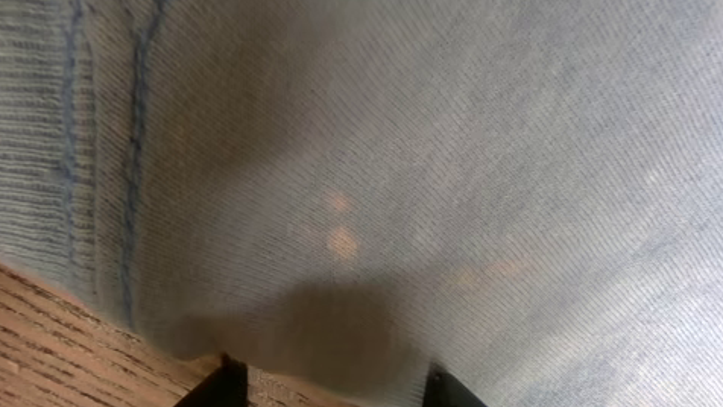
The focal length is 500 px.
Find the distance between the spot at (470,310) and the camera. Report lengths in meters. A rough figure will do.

0.09 meters.

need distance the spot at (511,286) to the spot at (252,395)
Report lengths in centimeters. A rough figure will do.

5 centimeters.

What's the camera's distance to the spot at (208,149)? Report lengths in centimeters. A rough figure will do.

8 centimeters.

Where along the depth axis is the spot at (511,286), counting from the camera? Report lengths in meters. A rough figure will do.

0.09 meters.

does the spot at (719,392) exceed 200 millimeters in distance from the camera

No.

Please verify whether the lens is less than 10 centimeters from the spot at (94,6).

Yes.

